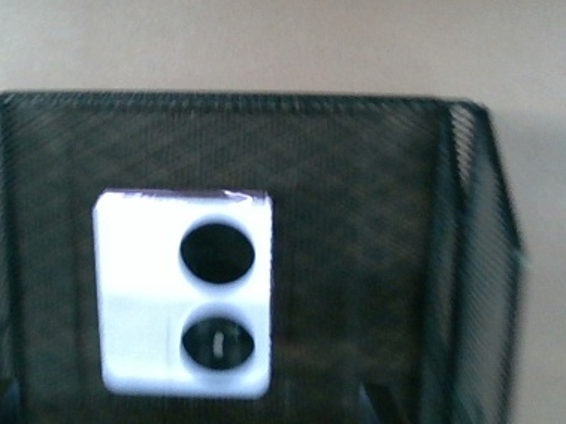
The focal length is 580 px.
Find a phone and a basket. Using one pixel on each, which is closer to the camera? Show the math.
Phone: pixel (182, 291), depth ≈ 30.5 cm
Basket: pixel (481, 273), depth ≈ 23.9 cm
Depths: 23.9 < 30.5
Closer to the camera: basket
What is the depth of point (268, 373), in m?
0.324
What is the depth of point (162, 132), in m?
0.313
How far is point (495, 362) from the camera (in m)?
0.216
